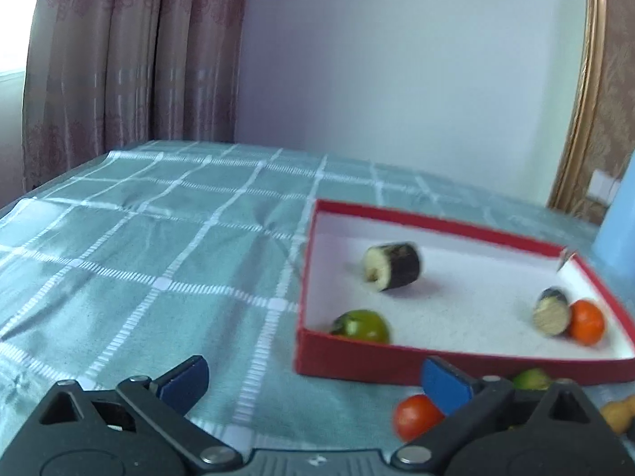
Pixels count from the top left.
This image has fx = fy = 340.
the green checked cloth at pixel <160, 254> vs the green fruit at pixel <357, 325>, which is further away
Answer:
the green checked cloth
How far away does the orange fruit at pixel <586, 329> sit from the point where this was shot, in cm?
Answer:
22.0 centimetres
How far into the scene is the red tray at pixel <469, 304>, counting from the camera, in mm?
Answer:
259 millimetres
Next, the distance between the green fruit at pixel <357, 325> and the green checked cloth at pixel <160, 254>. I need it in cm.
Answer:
18.2 centimetres
